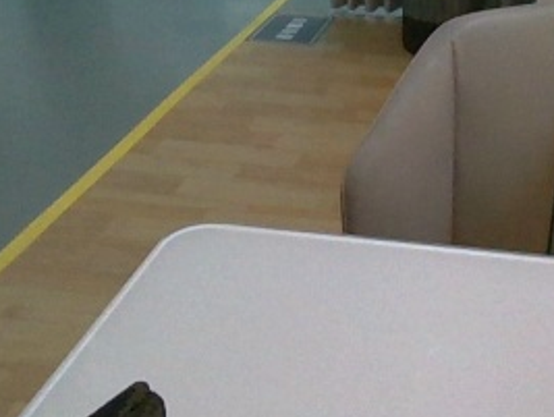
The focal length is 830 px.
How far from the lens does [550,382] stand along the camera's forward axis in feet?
1.992

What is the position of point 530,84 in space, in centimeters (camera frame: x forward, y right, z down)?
(82.9, 26.0, -12.9)

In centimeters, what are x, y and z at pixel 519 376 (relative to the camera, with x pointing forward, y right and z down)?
(61.7, 18.7, 13.0)

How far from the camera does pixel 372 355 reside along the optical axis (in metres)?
0.662

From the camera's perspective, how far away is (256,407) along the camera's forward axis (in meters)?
0.617

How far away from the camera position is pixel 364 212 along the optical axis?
0.875 meters

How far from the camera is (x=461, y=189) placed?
0.876 m

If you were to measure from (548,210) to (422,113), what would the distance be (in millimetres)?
175

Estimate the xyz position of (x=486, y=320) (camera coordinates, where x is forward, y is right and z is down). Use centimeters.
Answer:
(69.9, 18.1, 9.7)

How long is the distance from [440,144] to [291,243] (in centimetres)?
18.7

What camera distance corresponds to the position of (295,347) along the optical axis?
2.229ft

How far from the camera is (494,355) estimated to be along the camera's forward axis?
2.119 feet

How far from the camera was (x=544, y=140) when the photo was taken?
839 mm

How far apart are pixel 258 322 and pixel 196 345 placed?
0.187 ft

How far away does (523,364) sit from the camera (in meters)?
0.630

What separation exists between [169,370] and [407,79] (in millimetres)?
402
